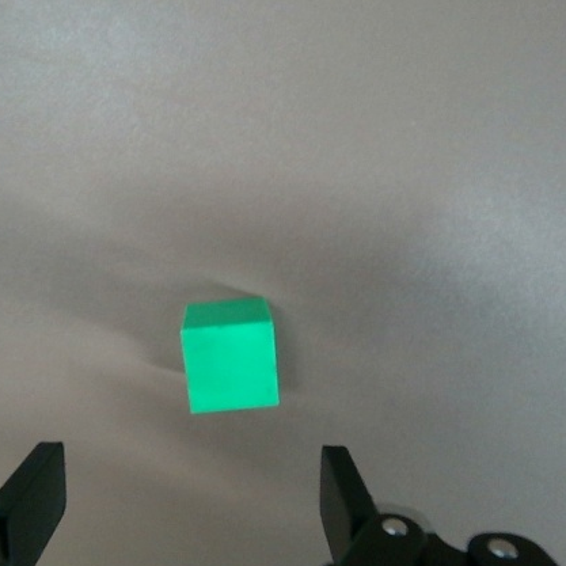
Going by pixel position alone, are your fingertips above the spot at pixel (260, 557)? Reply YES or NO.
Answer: YES
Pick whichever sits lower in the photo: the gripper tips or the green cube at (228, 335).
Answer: the gripper tips
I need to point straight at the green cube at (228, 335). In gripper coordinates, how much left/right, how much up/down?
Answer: right 1.1 cm and up 4.3 cm
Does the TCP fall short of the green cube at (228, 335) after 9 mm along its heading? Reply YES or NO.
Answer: YES
